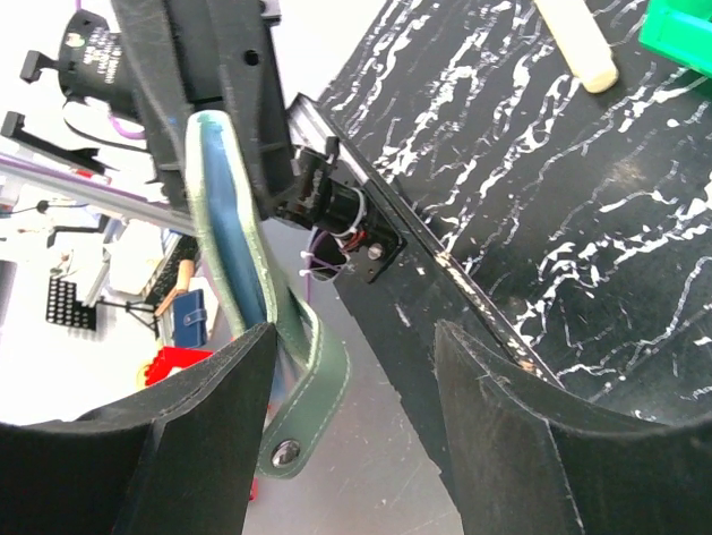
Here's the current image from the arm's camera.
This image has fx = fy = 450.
Q1. distance camera the spot at (92, 440)
Use centimetres. Digits only.
A1. 4.8

Q2. how far away is the spot at (627, 397) from the camera in this shot
Use centimetres. Digits only.
A2. 30.6

Q3. how far between the spot at (627, 397) and the spot at (92, 440)
Use centimetres. Digits only.
A3. 34.6

Q4. Estimate depth: the spot at (491, 43). Use centimetres. Digits only.
A4. 48.4

Q5. i need the depth for the spot at (589, 230)
Use centimetres. Digits only.
A5. 35.5

